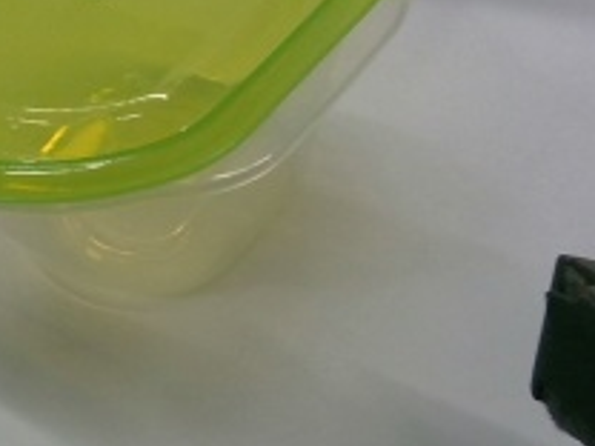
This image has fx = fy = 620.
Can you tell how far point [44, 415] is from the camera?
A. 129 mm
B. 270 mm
A

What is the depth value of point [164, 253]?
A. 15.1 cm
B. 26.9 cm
A

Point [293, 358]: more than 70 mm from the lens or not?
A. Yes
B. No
A

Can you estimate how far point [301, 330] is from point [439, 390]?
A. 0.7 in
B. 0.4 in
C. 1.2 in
C

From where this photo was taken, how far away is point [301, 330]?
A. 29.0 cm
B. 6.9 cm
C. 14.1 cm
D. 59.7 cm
C

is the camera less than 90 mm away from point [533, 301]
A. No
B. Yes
A

